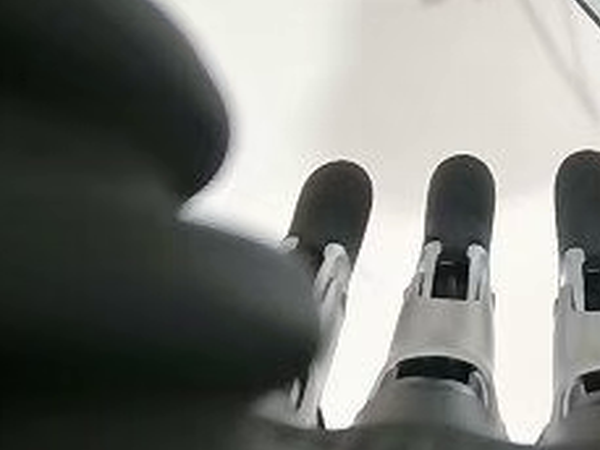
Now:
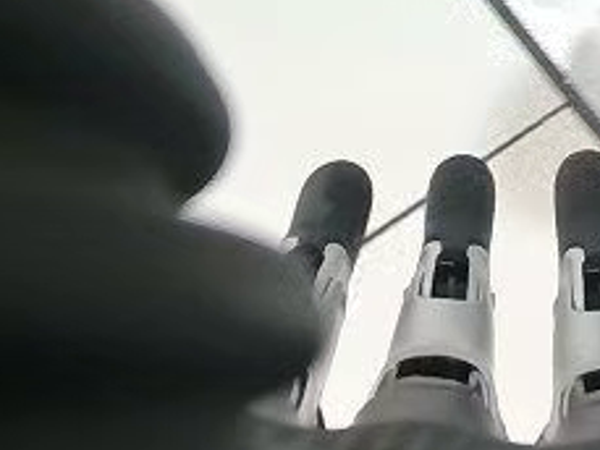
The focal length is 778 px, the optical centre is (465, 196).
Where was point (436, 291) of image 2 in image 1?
on the gripper
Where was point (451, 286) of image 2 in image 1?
on the gripper
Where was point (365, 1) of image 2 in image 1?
out of view
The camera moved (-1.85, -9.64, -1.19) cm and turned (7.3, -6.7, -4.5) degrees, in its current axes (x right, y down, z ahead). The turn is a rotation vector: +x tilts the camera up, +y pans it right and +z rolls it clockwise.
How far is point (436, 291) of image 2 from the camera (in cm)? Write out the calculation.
Same point in image 1: it moves with the camera, so can't triangulate
Depth: about 10.9 cm
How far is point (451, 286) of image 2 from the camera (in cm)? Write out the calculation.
Same point in image 1: it moves with the camera, so can't triangulate
Depth: about 11.0 cm
